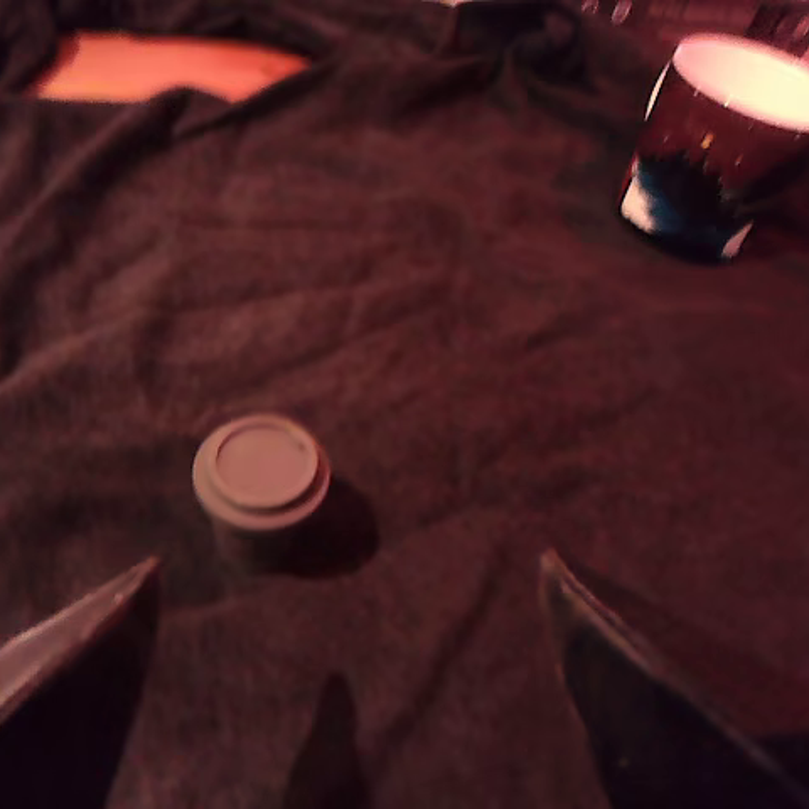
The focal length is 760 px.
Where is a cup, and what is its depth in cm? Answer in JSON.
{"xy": [740, 113], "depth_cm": 32.6}
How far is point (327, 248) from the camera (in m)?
0.333
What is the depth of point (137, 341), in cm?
27.0
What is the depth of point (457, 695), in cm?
20.8
